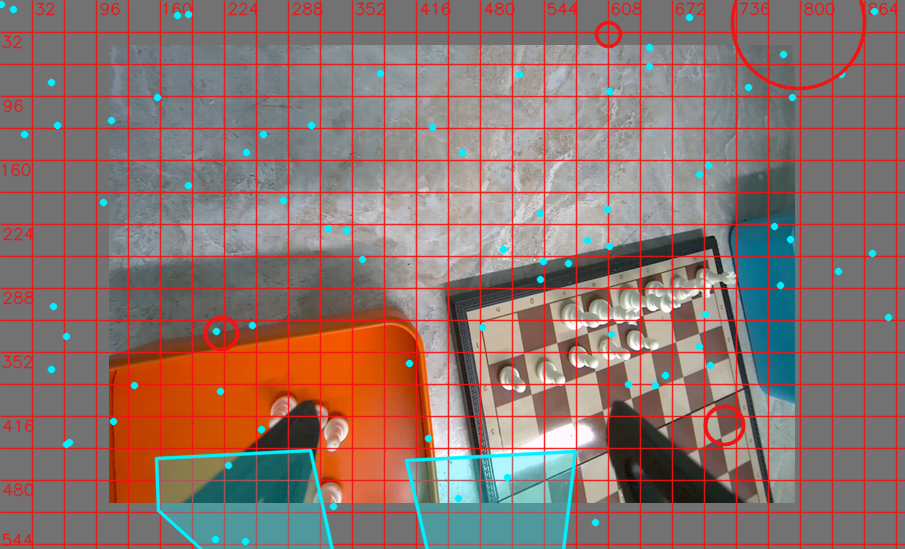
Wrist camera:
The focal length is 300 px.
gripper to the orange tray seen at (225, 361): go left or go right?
Left
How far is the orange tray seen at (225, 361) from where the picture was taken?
19.9 centimeters
